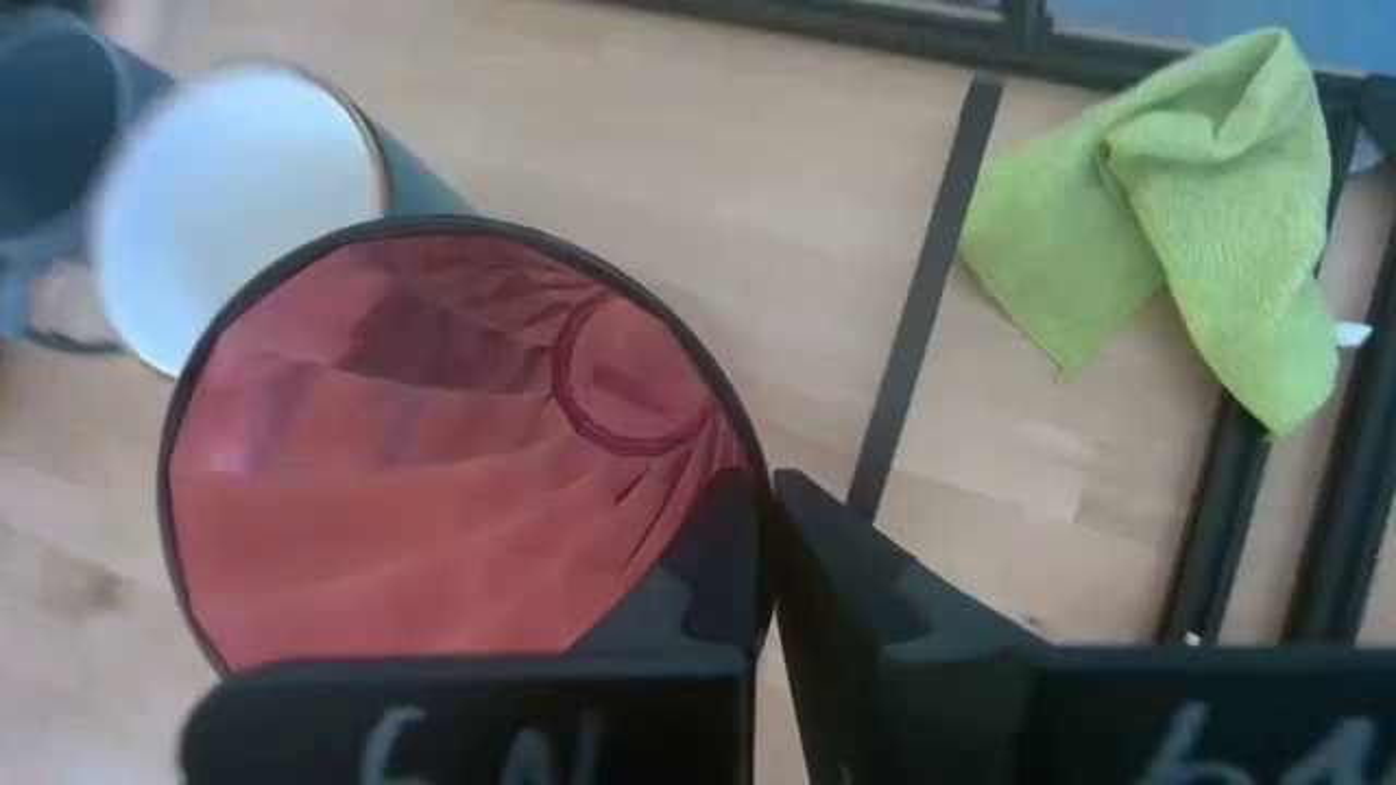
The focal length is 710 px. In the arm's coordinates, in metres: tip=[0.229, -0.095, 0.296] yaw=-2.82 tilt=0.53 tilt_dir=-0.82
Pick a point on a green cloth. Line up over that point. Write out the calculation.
Green cloth: pixel (1154, 219)
Where the gripper would land: (841, 490)
Offset right in the image ≈ 0.161 m
Offset up in the image ≈ 0.138 m
Image right, in the arm's axes = (cos(yaw), sin(yaw)) = (cos(-2.82), sin(-2.82)) = (-0.949, -0.316)
Image up, in the arm's axes = (-sin(yaw), cos(yaw)) = (0.316, -0.949)
Move = offset right × image right + offset up × image up = 0.161 × (-0.949, -0.316) + 0.138 × (0.316, -0.949) = (-0.109, -0.182) m
Goal = tip + move = (0.229, -0.095) + (-0.109, -0.182) = (0.120, -0.277) m
Length of the move = √((-0.109)² + (-0.182)²) = 0.212 m
Lined up before moving (within 0.02 m)? 0.212 ≥ 0.02, so no
